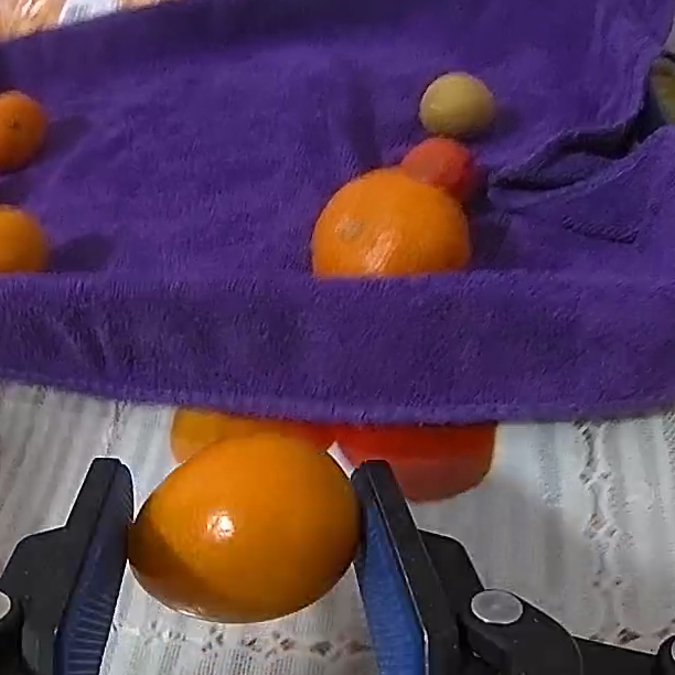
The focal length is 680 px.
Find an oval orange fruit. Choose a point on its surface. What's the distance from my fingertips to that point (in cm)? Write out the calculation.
Where the fingertips would meet: pixel (246, 491), depth ≈ 12.9 cm
Oval orange fruit: pixel (248, 532), depth ≈ 9.9 cm
Ahead = object depth - fingertip depth = 9.9 - 12.9 = -3.0 cm
Right of the fingertips ≈ 0.0 cm
Down from the fingertips ≈ -0.2 cm
Straight-line distance = sqrt(ahead^2 + right^2 + down^2) = sqrt((-3.0)^2 + 0.0^2 + (-0.2)^2) = 3.0 cm
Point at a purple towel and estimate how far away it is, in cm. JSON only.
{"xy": [205, 124], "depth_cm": 27.9}
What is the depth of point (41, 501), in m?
0.173
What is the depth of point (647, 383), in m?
0.127
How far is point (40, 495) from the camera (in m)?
0.175
